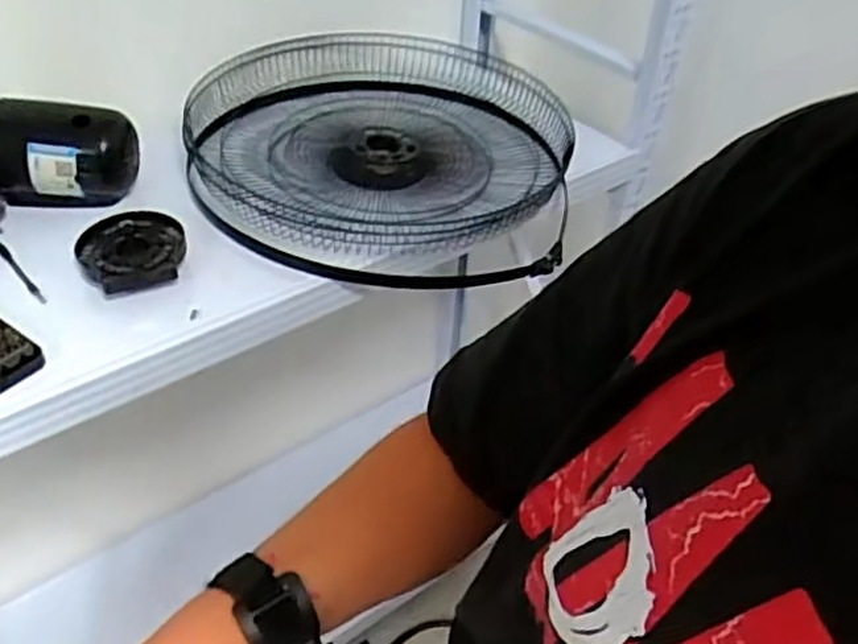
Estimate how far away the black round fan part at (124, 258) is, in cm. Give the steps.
Opposite edges: (74, 252), (185, 252)
True span ≈ 12.2 cm
Apparent span = 185 - 74 = 111 px
Focal length ≈ 800 px
Depth = focal length × true span / apparent span = 800 × 12.2 / 111 = 87.9 cm
